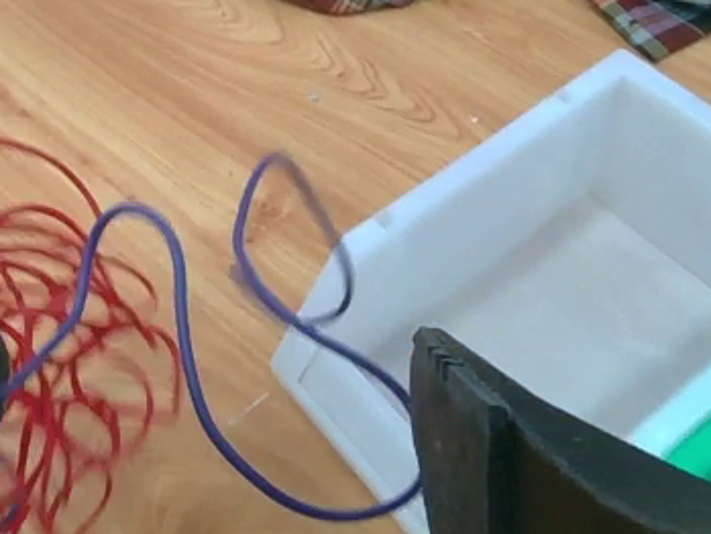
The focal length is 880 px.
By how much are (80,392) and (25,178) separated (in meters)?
0.131

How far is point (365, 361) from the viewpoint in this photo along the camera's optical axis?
367 millimetres

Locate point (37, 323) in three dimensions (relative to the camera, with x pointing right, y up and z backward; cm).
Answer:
(-14.6, -2.6, -38.8)

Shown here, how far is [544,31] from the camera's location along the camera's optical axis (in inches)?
18.68

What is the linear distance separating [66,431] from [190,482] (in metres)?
0.060

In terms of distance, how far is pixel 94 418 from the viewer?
36.3cm

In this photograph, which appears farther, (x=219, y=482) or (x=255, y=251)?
(x=255, y=251)

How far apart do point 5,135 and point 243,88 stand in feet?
0.433

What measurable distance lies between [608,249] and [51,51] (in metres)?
0.320

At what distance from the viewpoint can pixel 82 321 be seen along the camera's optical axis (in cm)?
38.7

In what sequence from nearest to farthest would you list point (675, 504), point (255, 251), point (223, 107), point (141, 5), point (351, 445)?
point (675, 504) < point (351, 445) < point (255, 251) < point (223, 107) < point (141, 5)

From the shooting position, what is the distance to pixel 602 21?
477mm

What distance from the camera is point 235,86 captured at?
46.4 cm

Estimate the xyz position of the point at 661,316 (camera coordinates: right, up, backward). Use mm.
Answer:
(124, -20, -379)

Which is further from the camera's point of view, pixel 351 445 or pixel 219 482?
pixel 219 482

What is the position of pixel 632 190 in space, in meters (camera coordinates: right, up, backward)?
(0.115, 0.033, -0.386)

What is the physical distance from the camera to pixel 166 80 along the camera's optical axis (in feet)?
1.538

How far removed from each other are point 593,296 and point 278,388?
0.139 metres

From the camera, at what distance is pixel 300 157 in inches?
17.17

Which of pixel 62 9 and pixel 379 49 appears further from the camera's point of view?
pixel 62 9

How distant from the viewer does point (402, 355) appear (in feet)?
1.221

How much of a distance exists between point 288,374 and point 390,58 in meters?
0.208

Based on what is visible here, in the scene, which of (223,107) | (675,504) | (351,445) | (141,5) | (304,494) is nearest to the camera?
(675,504)
